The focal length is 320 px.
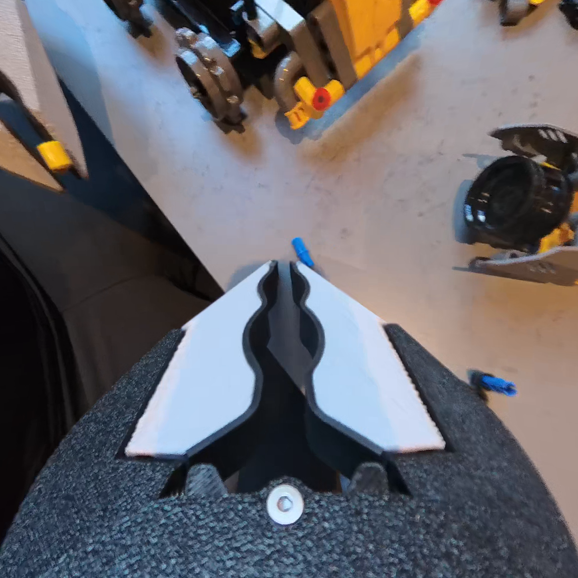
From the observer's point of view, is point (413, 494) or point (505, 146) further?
point (505, 146)

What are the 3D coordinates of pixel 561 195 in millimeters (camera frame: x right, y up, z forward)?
(98, 33, 118)

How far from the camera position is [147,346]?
0.258 meters

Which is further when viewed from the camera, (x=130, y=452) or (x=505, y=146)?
(x=505, y=146)

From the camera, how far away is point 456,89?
159mm

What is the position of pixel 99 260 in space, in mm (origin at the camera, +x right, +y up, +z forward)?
(-164, 24, 276)

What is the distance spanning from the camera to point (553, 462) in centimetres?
13.2

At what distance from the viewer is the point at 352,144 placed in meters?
0.160

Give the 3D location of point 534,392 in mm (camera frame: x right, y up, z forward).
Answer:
(104, -44, 136)

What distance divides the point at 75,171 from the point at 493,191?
0.565ft

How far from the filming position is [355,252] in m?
0.153

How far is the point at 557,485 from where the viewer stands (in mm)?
130

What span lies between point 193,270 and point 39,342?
13.2cm

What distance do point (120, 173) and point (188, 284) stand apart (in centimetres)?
11.4

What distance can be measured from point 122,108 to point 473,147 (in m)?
0.181

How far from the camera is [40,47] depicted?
126mm

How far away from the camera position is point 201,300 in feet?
0.958

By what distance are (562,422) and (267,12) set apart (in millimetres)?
205

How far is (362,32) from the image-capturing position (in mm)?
126

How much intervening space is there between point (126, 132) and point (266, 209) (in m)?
0.089
